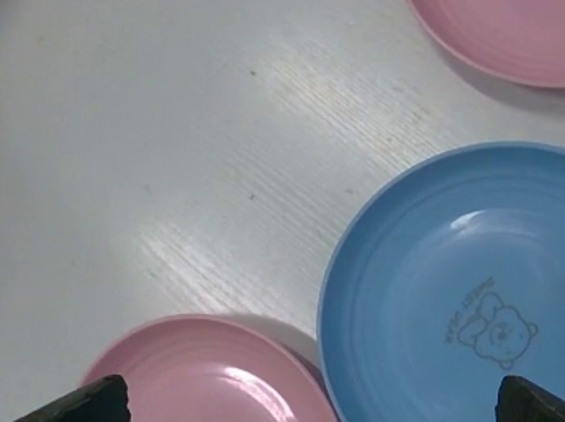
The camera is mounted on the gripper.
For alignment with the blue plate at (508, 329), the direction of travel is right.
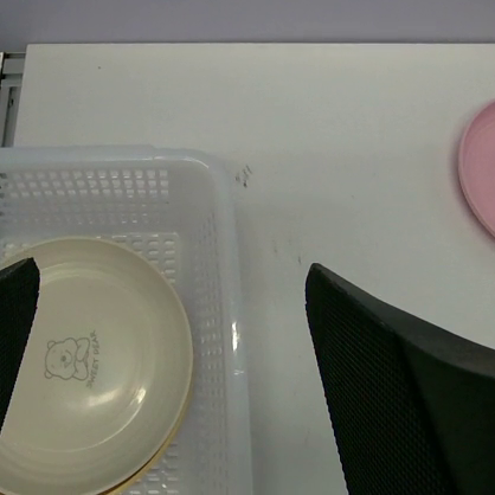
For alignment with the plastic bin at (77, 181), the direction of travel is left.
